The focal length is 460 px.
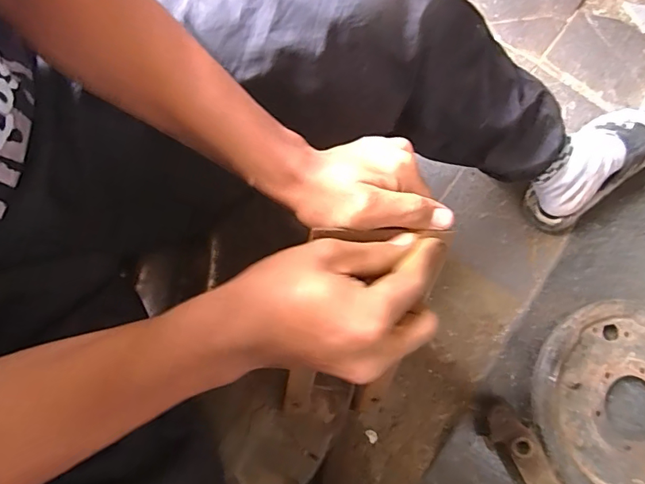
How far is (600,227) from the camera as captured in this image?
27.62 inches

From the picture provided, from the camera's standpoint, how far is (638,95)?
0.758m

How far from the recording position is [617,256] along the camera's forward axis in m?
0.688

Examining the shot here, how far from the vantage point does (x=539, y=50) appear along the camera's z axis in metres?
0.787

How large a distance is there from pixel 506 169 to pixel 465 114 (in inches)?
4.58

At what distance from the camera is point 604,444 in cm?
60.8

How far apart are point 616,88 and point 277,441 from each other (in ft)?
2.568

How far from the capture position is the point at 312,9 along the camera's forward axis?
38.2 cm

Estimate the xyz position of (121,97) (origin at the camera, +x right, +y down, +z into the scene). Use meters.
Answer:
(-0.143, -0.104, 0.330)

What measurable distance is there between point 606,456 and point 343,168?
1.913ft

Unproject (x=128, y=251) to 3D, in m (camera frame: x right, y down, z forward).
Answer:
(-0.191, 0.009, 0.458)

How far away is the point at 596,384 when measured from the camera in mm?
630

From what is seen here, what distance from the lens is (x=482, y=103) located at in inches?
19.72

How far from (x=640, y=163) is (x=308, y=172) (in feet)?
1.928

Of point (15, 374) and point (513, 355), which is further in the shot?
point (513, 355)

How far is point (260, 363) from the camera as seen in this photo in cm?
28.5

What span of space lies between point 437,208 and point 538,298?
0.463 meters

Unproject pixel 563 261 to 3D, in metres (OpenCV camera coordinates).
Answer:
(0.375, 0.030, 0.694)

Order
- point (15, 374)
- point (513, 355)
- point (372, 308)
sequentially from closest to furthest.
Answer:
point (372, 308) < point (15, 374) < point (513, 355)

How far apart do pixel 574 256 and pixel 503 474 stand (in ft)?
1.108

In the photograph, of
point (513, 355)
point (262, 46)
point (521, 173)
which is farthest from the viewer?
point (513, 355)

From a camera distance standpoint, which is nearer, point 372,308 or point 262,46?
point 372,308

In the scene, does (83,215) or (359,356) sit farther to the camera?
(83,215)
